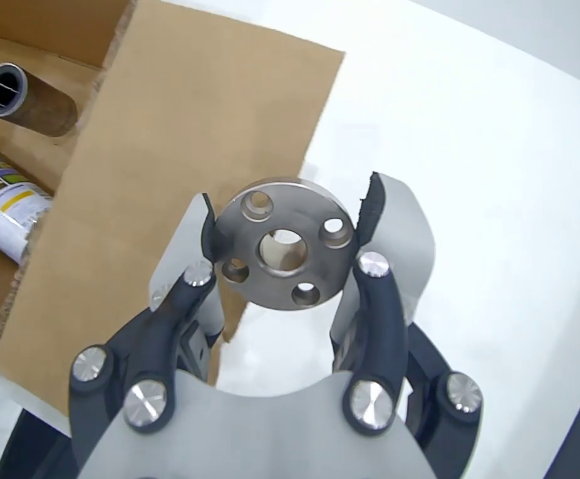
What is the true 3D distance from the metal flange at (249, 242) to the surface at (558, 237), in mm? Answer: approx. 363 mm
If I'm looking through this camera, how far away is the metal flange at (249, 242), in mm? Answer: approx. 109 mm
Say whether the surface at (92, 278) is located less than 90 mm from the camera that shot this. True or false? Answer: false
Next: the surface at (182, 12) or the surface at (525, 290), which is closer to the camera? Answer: the surface at (182, 12)
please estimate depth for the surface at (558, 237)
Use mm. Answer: approx. 318 mm
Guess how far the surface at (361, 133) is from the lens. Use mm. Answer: approx. 309 mm
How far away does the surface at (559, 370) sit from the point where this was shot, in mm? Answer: approx. 327 mm
